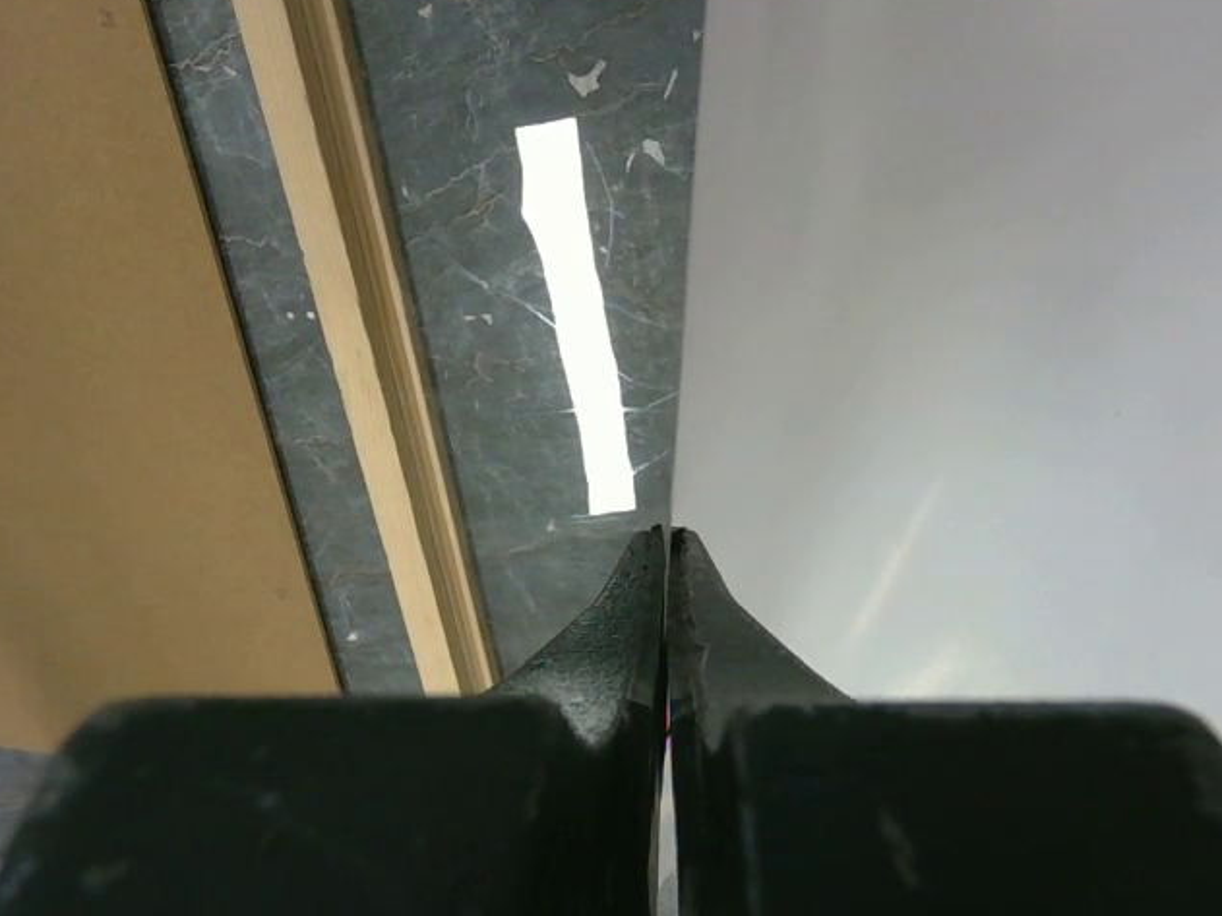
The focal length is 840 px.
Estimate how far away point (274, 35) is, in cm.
21.2
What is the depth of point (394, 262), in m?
0.249
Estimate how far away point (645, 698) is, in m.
0.079
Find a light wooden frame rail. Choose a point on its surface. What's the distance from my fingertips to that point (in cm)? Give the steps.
Where the fingertips would meet: at (666, 548), depth: about 15.0 cm
Light wooden frame rail: at (351, 223), depth: about 23.6 cm
Forward = object depth - fingertip depth = 23.6 - 15.0 = 8.6 cm
Right of the fingertips: about -9.0 cm
Down from the fingertips: about -8.2 cm
Distance = sqrt(forward^2 + right^2 + down^2) = sqrt(8.6^2 + (-9.0)^2 + (-8.2)^2) = 14.9 cm
